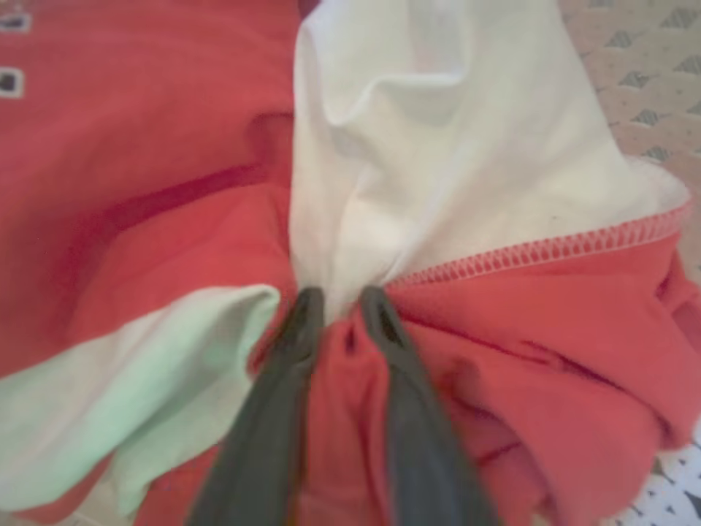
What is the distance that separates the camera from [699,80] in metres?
0.187

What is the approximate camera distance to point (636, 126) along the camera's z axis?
18.5cm

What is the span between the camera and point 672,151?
194 mm

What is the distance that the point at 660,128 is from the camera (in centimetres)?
18.9

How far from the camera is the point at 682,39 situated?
0.179 m

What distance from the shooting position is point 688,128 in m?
0.193

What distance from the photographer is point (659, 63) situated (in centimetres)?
17.9
